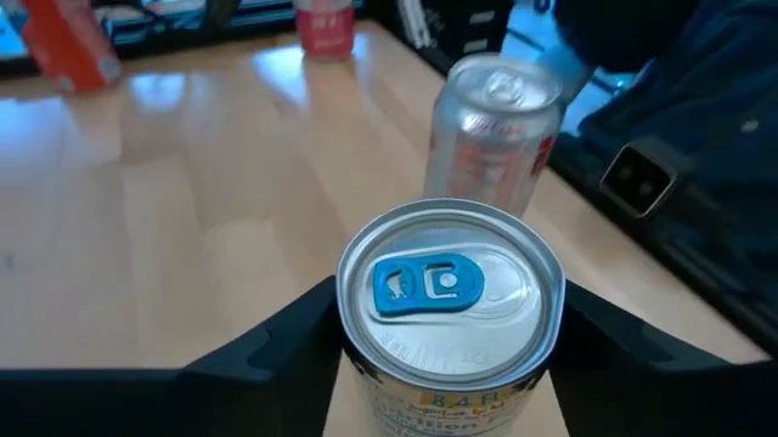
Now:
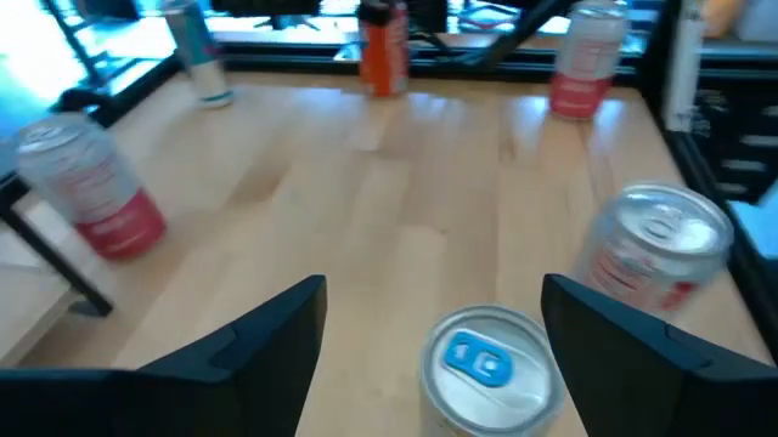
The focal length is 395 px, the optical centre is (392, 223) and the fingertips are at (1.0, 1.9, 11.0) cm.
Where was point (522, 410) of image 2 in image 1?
[522, 316]
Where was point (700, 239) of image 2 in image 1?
[539, 93]
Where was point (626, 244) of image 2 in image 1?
[488, 122]
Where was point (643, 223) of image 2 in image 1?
[490, 97]
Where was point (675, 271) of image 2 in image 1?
[537, 130]
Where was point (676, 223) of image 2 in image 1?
[515, 87]
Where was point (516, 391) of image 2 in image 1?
[498, 295]
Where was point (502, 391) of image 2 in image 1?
[482, 305]
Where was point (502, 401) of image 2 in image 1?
[490, 318]
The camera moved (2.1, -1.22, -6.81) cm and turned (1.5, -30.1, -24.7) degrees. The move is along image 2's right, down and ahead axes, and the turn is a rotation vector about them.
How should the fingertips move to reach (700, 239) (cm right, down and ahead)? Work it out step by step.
Same point in image 1: (539, 93)
Lens distortion: small
With the camera's turn undone = (539, 93) rotated by (-1.5, 30.1, 24.7) degrees = (936, 211)
Disparity in x = 936 - 700 = 236 px
Pixels from centre = 936 - 392 = 544 px
Depth = (focal length · move right - pixels from centre · move ahead) / disparity = (395 · 2.1 - 544 · (-6.81)) / 236 = (829.5 - (-3704.64)) / 236 = 4534.14 / 236 = 19.2 cm
Right of the camera ≈ 15.2 cm
Down from the camera ≈ 0.8 cm
Offset = (right, down, depth) - fingertips = (15.2, 0.8, 19.2) - (1.0, 1.9, 11.0) = (14.2, -1.1, 8.2) cm
Would the fingertips close on that exact spot? no
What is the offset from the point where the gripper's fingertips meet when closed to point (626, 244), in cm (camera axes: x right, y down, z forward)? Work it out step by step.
Same point in image 1: (488, 122)
Lens distortion: small
With the camera's turn undone = (488, 122) rotated by (-1.5, 30.1, 24.7) degrees = (813, 221)
Disparity in x = 813 - 626 = 187 px
Pixels from centre = 813 - 392 = 421 px
Depth = (focal length · move right - pixels from centre · move ahead) / disparity = (395 · 2.1 - 421 · (-6.81)) / 187 = (829.5 - (-2867.01)) / 187 = 3696.51 / 187 = 19.8 cm
Right of the camera ≈ 11.9 cm
Down from the camera ≈ 1.1 cm
Offset = (right, down, depth) - fingertips = (11.9, 1.1, 19.8) - (1.0, 1.9, 11.0) = (10.9, -0.8, 8.8) cm
Would the fingertips close on that exact spot? no
